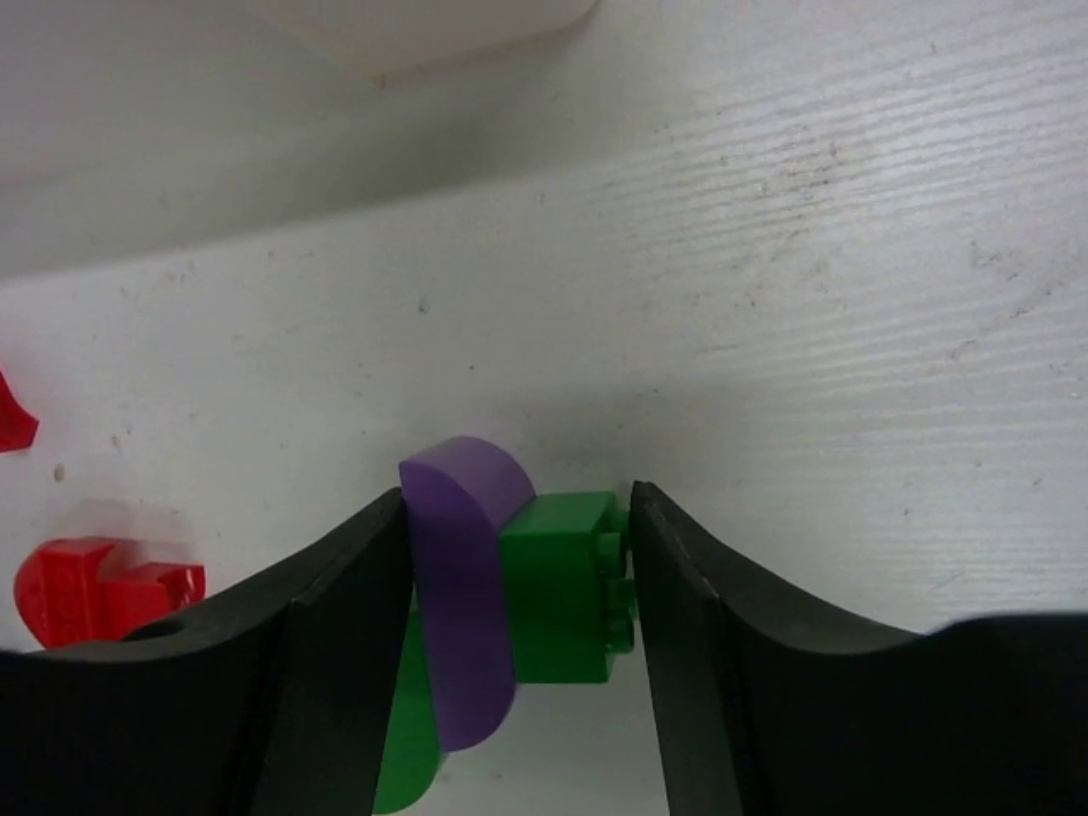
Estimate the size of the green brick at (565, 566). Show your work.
Physical size ~ 3.9 cm
Opposite edges: (559, 495), (576, 682)
Apparent size = sqrt((576 - 559)**2 + (682 - 495)**2) = 188 px
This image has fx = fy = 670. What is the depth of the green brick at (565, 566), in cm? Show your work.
Distance from the camera = focal length * physical size / apparent size = 670 * 3.9 / 188 = 13.9 cm
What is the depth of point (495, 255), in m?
0.158
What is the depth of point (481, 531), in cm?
13.2
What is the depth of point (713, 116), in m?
0.142
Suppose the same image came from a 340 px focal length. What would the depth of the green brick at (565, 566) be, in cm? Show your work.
Distance from the camera = focal length * physical size / apparent size = 340 * 3.9 / 188 = 7.1 cm
